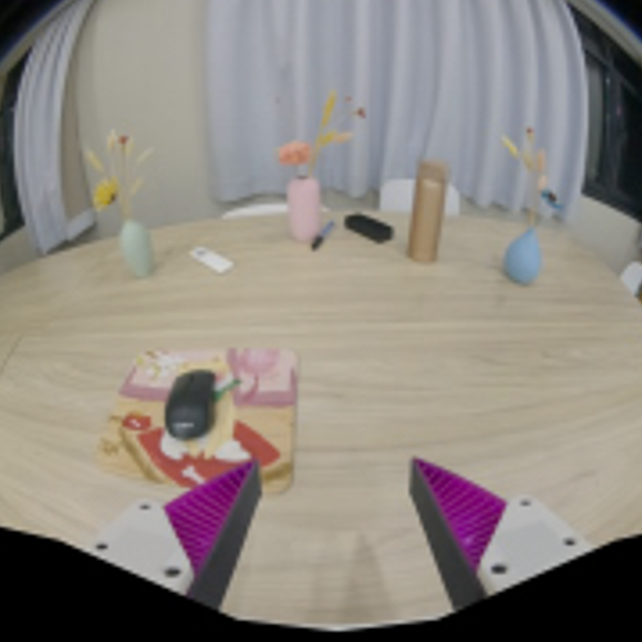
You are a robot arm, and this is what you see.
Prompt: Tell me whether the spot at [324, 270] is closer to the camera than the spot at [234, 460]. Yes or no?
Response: no

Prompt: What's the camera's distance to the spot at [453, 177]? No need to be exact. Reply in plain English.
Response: It's 117cm away.

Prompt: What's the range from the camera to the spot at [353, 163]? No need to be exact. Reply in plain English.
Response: That's 107cm.

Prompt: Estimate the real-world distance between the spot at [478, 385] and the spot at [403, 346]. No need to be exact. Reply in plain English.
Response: The distance is about 12cm.

